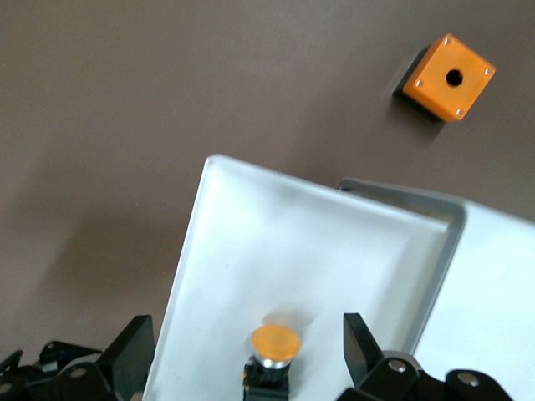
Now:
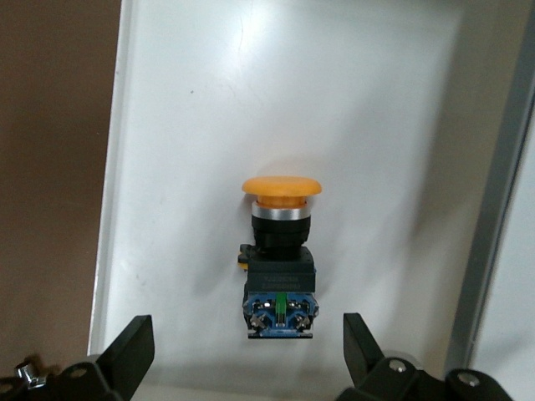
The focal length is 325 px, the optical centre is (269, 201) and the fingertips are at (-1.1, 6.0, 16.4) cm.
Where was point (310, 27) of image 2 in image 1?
[305, 237]
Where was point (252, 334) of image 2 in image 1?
out of view
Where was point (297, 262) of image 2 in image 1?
[278, 391]
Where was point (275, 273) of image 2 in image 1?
[264, 396]
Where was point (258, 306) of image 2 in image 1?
out of view
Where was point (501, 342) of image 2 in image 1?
out of view
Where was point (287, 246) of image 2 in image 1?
[274, 381]
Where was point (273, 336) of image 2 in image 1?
out of view
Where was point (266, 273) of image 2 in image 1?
[259, 395]
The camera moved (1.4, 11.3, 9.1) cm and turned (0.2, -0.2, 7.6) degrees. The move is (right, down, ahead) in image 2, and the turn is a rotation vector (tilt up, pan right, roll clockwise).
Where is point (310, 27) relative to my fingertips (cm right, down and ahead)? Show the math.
In image 1: (305, 237)
Lens distortion: small
Corrected for the turn = (305, 237) rotated by (-0.2, 0.2, -7.6) degrees = (311, 233)
Disparity in y = 233 − 27 = 206 px
Pixels from centre = 233 − 201 = 32 px
Depth = (focal length × move down − pixels from centre × move ahead) ÷ disparity = (325 × 11.3 − 32 × 9.1) ÷ 206 = (3672.5 − 291.2) ÷ 206 = 3381.3 ÷ 206 = 16.4 cm
Right of the camera = (x − centre x) × depth ÷ focal length = (310 − 269) × 16.4 ÷ 325 = 2.1 cm
Down from the camera = (y − centre y) × depth ÷ focal length = (27 − 201) × 16.4 ÷ 325 = -8.8 cm
From the fingertips = (right, down, depth) − fingertips = (2.1, -8.8, 16.4) − (-1.1, 6.0, 16.4) = (3.2, -14.8, 0.0) cm
Is that point where the fingertips would close? no
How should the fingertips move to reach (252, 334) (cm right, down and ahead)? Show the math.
In image 1: out of view, so can't triangulate
Depth ≈ 15.5 cm
Right of the camera = (x − centre x) × depth ÷ focal length = (252 − 269) × 15.5 ÷ 325 = -0.8 cm
Down from the camera = (y − centre y) × depth ÷ focal length = (334 − 201) × 15.5 ÷ 325 = 6.3 cm
From the fingertips = (right, down, depth) − fingertips = (-0.8, 6.3, 15.5) − (-1.1, 6.0, 16.4) = (0.3, 0.3, -0.9) cm
Is that point where the fingertips would close? yes
